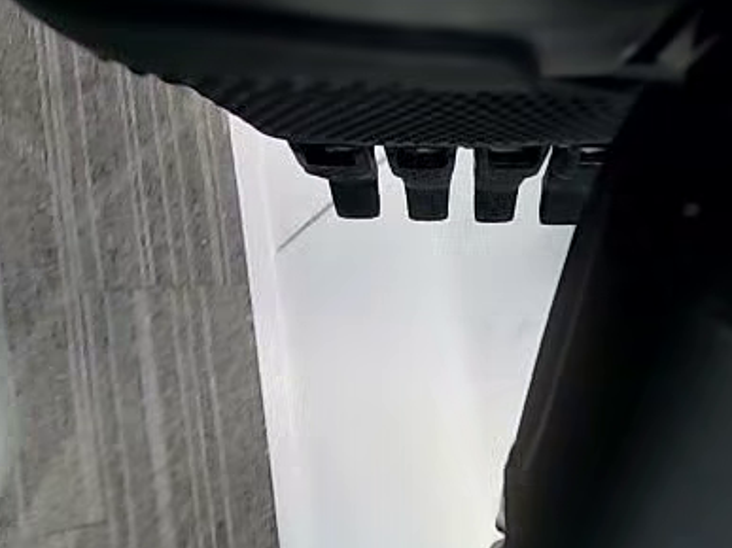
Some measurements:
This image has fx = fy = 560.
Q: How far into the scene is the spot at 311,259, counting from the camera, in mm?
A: The camera sees the spot at 311,259 at a depth of 455 mm.
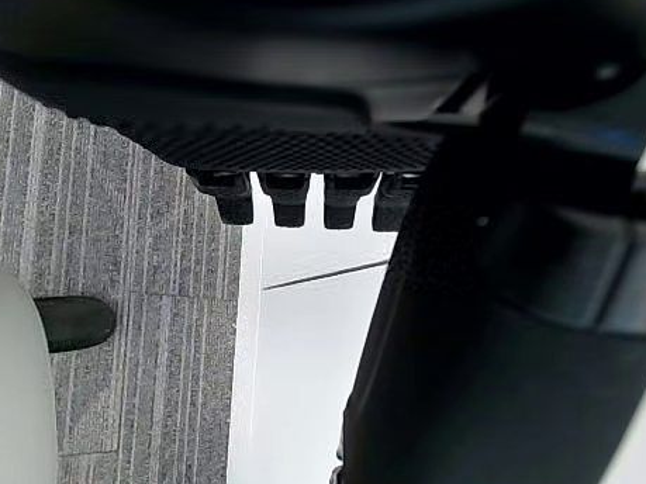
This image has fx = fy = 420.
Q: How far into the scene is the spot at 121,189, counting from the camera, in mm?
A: The camera sees the spot at 121,189 at a depth of 578 mm.
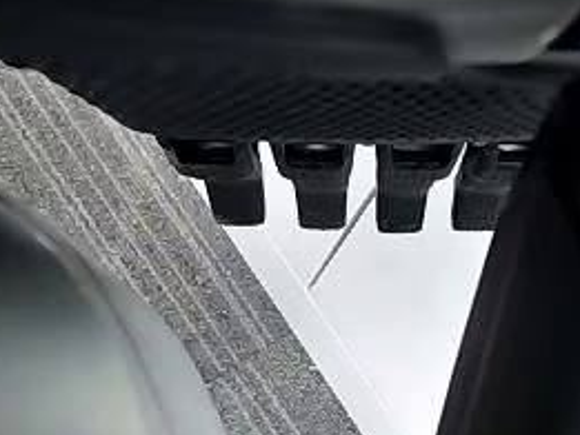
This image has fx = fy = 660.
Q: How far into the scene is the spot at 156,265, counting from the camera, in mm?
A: The camera sees the spot at 156,265 at a depth of 580 mm.
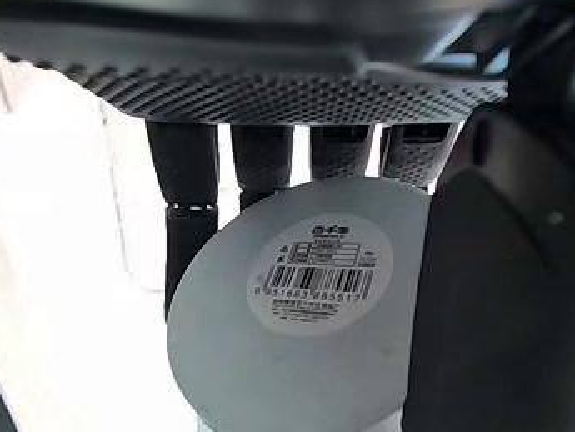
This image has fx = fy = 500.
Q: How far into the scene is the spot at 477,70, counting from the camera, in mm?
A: The camera sees the spot at 477,70 at a depth of 67 mm.
